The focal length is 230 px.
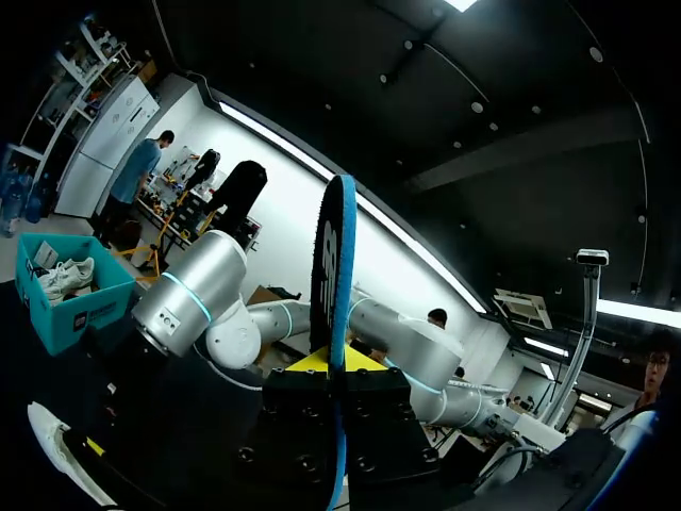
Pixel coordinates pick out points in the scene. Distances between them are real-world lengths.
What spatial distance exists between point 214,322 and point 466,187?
10.476ft

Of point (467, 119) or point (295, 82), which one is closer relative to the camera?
point (467, 119)

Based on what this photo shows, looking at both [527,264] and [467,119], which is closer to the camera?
[467,119]

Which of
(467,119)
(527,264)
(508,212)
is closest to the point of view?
(467,119)

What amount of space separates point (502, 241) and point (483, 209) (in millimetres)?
740

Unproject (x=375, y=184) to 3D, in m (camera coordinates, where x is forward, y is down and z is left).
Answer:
(3.094, -1.098, -0.527)

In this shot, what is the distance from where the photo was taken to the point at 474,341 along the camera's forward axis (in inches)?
161.96

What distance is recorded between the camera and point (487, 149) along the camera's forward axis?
147.3 centimetres

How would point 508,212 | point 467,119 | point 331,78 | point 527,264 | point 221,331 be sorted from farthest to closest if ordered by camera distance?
point 527,264, point 508,212, point 331,78, point 467,119, point 221,331

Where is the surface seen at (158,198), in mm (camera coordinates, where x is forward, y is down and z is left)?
(2220, -838, 2433)

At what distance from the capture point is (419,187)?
2846 mm

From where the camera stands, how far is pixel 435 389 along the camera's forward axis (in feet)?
0.97

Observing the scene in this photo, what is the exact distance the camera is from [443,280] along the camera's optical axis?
3.98 metres

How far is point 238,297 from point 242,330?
0.06 meters

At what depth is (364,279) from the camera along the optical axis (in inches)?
137.13

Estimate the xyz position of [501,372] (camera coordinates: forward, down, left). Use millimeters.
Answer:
(4317, 2998, -4394)

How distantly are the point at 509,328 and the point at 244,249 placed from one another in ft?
17.48

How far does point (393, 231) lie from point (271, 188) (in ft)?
6.43

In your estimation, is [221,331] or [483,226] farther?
[483,226]

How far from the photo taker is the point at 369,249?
3.51 metres

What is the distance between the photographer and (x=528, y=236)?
7.796 feet

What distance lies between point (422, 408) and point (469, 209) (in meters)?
3.35

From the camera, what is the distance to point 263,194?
9.899 feet
